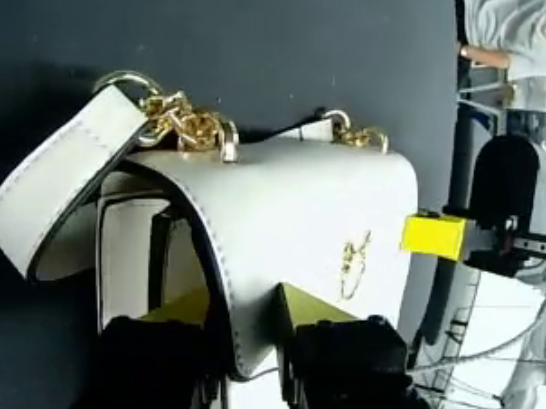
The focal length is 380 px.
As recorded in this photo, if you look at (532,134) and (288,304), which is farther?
(532,134)

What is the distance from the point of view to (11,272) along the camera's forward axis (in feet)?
0.337

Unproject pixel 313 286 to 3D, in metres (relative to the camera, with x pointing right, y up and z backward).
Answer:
(0.015, -0.030, -0.137)

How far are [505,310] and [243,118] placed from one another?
4.979m

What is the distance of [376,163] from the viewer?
0.635 feet

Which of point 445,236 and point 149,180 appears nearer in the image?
point 149,180

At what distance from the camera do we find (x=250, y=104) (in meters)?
0.184

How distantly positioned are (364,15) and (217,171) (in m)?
0.238

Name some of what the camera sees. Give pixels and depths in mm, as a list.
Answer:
- white strap (42, 199): 78 mm

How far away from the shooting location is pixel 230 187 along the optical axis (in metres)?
0.106

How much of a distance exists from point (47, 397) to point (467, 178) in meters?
1.081

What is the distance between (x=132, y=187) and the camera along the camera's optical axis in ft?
0.355

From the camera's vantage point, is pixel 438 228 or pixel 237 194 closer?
pixel 237 194

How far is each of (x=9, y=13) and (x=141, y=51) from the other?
5.3cm

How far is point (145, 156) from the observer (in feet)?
0.352

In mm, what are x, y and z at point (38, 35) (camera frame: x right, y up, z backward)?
(-73, 51, -95)

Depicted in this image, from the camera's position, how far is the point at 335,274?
15.3cm

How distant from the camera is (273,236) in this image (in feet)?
0.373
